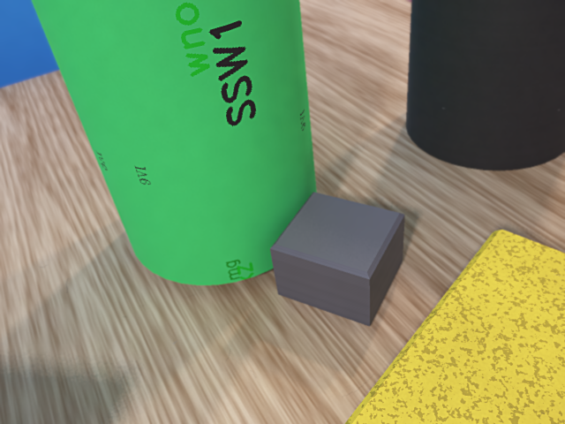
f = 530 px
<question>Let's figure out how wide the block at x=339, y=256 is.</question>
<answer>approx. 42 mm</answer>
<question>What depth does the camera see the block at x=339, y=256 at?</question>
<answer>approx. 163 mm</answer>
